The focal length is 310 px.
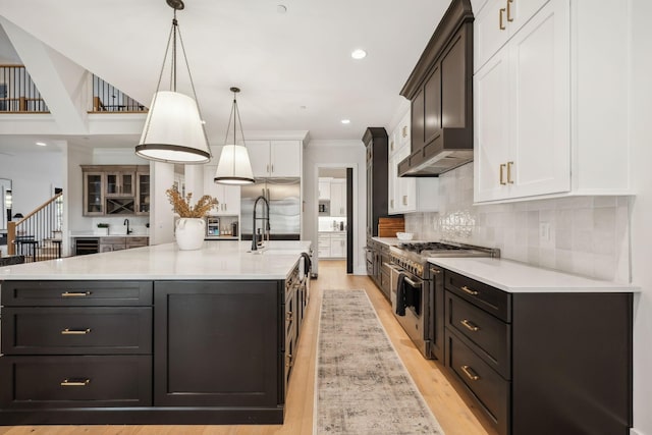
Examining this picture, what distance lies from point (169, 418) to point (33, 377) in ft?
2.56

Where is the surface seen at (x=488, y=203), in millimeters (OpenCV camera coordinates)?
(1122, -98, 2170)

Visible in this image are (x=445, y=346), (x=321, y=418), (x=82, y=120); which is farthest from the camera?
(x=82, y=120)

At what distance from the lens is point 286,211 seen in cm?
571

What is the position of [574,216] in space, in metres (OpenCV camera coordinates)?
(1.43, -0.01, 1.81)

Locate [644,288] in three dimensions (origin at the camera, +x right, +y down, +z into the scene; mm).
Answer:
(1427, 320, 1409)

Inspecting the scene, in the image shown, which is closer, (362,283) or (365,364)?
(365,364)

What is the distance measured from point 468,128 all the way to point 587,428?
1.86 meters

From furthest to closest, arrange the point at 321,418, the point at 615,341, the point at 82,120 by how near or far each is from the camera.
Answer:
the point at 82,120 → the point at 321,418 → the point at 615,341

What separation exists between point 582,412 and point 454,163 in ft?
7.03

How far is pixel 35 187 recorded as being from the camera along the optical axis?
973cm

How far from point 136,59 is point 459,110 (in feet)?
10.4

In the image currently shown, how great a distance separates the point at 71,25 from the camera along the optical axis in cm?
264

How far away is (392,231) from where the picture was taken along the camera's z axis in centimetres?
543

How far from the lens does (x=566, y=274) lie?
178cm

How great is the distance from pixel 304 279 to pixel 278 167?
321 cm

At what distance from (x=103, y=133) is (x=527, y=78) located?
613 cm

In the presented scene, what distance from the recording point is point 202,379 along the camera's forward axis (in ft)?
5.68

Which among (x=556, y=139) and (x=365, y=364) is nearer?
(x=556, y=139)

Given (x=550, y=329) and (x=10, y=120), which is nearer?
(x=550, y=329)

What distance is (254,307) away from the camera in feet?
5.68

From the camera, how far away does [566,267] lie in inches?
73.1

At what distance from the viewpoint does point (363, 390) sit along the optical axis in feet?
7.00
